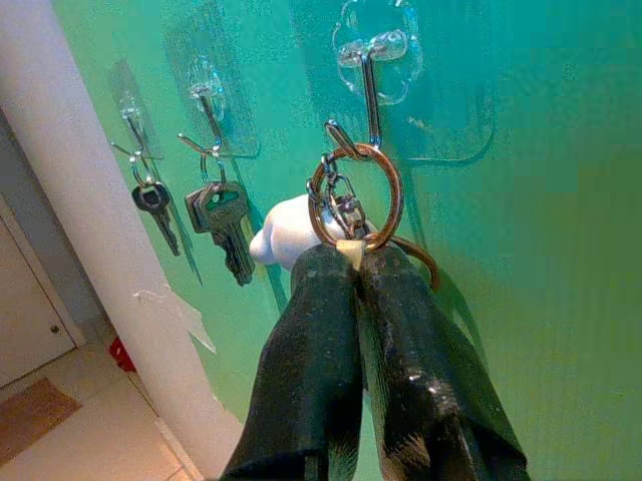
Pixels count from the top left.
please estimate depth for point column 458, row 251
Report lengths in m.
Estimated at 0.097 metres.

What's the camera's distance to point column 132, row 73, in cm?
Looks like 19.2 centimetres.

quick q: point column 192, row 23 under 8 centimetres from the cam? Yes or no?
No

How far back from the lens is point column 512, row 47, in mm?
I'd say 71 millimetres.

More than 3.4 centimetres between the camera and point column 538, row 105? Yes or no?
Yes

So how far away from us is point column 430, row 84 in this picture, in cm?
I'd say 8.4 centimetres.

